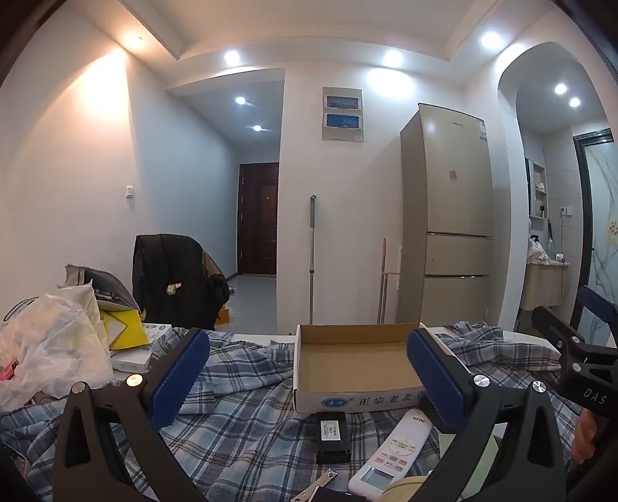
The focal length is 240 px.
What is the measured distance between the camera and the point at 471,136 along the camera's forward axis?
1095 millimetres

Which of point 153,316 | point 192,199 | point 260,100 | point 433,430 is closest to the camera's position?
point 433,430

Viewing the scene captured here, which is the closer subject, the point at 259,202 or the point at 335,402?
the point at 335,402

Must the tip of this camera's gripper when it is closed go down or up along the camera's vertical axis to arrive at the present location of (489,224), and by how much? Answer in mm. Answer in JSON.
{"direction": "up", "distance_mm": 261}

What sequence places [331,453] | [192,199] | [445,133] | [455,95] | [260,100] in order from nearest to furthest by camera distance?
[331,453] → [445,133] → [455,95] → [260,100] → [192,199]

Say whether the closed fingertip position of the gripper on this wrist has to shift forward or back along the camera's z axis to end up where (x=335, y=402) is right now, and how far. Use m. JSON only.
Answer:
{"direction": "forward", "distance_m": 0.107}

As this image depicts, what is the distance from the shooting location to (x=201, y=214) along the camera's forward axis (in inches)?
114.45

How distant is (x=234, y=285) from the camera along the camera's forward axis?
375.0 centimetres

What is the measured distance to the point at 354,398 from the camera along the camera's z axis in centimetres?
23.6

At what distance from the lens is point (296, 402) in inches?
9.39

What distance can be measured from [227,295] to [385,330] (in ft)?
3.94

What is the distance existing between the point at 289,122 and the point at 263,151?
283.4 cm

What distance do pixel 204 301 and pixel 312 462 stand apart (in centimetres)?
134.3

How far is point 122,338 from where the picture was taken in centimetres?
30.3

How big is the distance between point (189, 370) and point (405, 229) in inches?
67.43

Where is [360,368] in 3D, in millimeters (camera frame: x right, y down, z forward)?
(81, 171, 343)

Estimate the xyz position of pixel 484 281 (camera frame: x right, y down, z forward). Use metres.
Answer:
(1.138, 0.135, 1.224)

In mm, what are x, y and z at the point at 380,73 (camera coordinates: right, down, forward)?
(622, -1628, 1523)

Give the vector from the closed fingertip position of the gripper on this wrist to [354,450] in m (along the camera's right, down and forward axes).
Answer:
(0.048, 0.160, 0.054)

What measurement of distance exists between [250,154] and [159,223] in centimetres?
280.0

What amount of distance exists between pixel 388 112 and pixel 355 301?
1.55m

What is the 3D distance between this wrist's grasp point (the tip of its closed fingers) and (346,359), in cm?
27.9

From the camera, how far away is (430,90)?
1519mm

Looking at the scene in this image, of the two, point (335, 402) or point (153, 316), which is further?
point (153, 316)

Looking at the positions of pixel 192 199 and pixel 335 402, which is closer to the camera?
pixel 335 402

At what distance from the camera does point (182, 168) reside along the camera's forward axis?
91.02 inches

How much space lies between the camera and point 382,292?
152.1 centimetres
